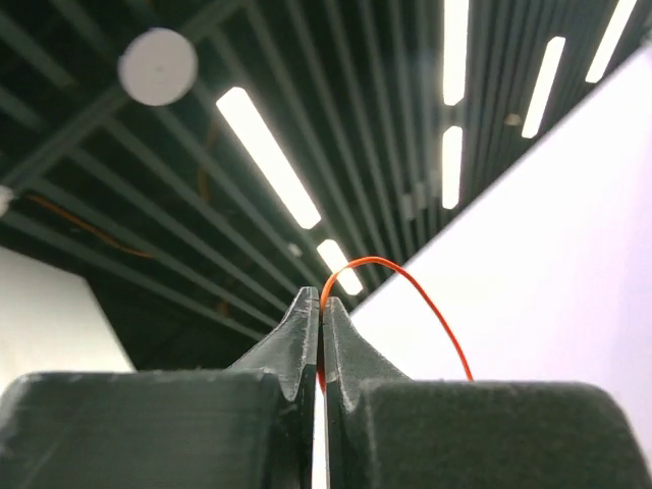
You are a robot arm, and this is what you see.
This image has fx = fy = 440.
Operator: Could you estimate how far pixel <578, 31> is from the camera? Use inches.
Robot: 127.7
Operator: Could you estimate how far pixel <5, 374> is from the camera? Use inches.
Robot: 40.0
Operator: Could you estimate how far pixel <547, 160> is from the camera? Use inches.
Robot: 30.1
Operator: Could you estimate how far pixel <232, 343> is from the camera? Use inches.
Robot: 125.1
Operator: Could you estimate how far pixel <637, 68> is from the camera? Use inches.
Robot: 30.9
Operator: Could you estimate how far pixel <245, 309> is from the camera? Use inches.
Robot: 111.9
